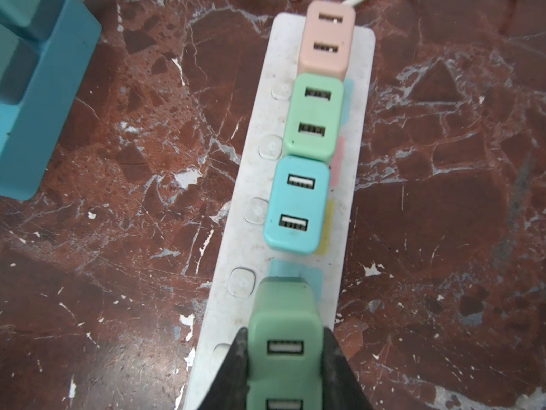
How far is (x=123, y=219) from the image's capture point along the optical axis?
184mm

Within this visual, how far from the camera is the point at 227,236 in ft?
0.487

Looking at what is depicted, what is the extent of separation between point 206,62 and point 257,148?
10.6cm

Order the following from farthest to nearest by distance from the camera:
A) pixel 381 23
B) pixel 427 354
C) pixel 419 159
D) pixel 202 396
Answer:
pixel 381 23, pixel 419 159, pixel 427 354, pixel 202 396

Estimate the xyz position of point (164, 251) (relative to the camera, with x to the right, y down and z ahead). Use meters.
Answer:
(-0.081, 0.033, 0.178)

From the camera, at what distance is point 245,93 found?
200mm

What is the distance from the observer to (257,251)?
0.478ft

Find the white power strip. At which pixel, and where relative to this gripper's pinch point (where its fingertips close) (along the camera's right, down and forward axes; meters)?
(242,241), offset (-0.021, -0.029, 0.053)

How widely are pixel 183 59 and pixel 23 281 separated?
206 millimetres

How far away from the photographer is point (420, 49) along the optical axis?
0.659 feet

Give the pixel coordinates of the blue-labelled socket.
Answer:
(311,280)

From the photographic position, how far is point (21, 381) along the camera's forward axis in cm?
16.7

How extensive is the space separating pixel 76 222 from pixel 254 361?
0.186 meters

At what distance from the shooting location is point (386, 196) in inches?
7.05

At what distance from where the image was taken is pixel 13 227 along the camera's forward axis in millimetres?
187

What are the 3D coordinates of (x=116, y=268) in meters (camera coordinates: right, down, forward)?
(-0.117, 0.045, 0.178)

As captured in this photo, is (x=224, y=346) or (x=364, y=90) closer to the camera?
(x=224, y=346)

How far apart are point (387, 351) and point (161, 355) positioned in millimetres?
159

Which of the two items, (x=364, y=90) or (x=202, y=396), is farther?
(x=364, y=90)
